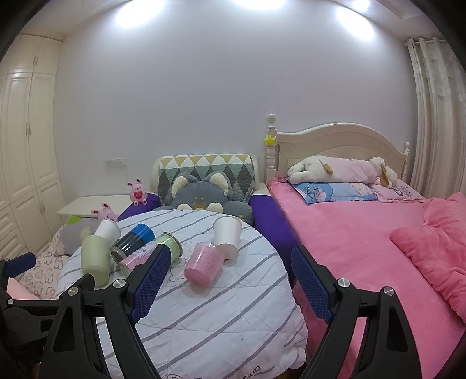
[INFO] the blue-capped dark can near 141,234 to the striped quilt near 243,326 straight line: 29.5cm
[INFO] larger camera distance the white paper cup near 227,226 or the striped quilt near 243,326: the white paper cup
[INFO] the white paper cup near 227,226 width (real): 5.7cm
